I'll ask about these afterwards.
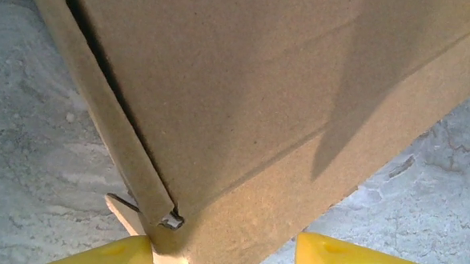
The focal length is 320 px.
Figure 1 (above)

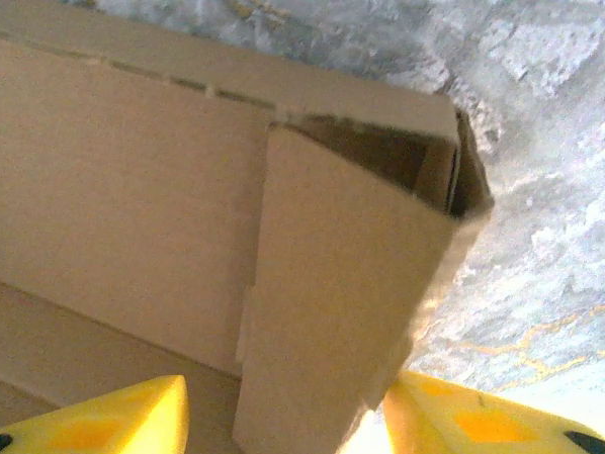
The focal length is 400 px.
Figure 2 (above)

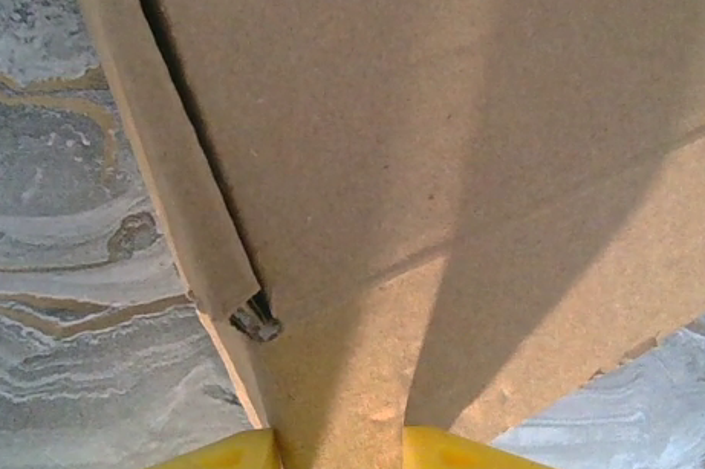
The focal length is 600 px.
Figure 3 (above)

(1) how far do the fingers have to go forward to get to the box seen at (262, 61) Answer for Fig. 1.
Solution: 0.015 m
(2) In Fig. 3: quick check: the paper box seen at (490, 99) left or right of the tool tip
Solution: right
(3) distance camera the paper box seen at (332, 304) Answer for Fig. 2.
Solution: 0.082 m
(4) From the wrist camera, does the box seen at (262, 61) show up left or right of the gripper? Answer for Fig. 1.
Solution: right
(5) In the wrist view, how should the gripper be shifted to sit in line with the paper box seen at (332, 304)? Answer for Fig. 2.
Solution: right by 0.009 m; up by 0.025 m
